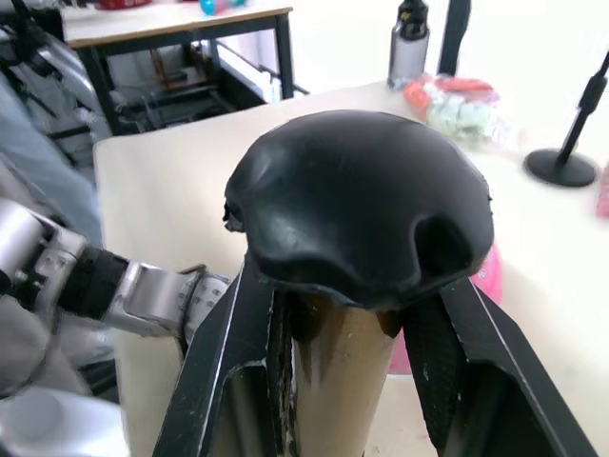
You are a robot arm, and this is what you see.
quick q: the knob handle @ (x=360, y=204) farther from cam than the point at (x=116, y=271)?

no

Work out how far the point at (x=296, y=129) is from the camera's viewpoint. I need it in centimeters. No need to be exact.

~7 centimeters

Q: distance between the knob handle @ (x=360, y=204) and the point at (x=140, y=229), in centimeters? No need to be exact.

~53 centimeters

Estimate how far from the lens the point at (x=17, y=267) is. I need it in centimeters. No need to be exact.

~28 centimeters

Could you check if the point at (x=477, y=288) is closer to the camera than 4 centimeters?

no

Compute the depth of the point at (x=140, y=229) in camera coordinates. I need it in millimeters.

~532 millimeters

